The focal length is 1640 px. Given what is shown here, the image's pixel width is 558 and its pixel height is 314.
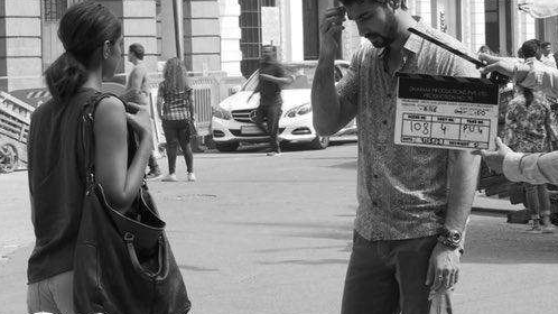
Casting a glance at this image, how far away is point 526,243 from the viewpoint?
15.2 metres

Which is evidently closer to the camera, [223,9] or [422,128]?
[422,128]

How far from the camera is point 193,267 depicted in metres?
13.6

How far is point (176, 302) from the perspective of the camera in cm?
590

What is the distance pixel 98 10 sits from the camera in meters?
5.88

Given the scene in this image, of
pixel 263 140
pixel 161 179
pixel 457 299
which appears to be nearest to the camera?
pixel 457 299

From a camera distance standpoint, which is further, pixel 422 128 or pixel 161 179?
pixel 161 179

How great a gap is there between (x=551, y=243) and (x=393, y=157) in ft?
31.7

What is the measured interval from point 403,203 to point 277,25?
116 feet

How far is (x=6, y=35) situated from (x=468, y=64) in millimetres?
28759

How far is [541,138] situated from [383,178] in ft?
34.6

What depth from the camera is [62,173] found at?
5826 millimetres

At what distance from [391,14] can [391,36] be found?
8 centimetres

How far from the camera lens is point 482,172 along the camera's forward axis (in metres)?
16.9

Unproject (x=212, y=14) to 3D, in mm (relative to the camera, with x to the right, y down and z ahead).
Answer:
(-1563, -3354, 38581)

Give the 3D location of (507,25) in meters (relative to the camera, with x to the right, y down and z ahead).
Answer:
(7.16, -4.13, 51.23)

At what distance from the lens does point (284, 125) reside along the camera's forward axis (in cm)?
2988

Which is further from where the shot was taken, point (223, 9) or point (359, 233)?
point (223, 9)

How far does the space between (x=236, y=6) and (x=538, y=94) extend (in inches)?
971

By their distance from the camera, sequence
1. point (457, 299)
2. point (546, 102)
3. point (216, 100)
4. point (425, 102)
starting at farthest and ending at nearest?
1. point (216, 100)
2. point (546, 102)
3. point (457, 299)
4. point (425, 102)

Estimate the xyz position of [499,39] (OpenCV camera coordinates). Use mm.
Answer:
(6914, -3679, 51274)

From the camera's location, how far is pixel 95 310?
569cm

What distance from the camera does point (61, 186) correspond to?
230 inches
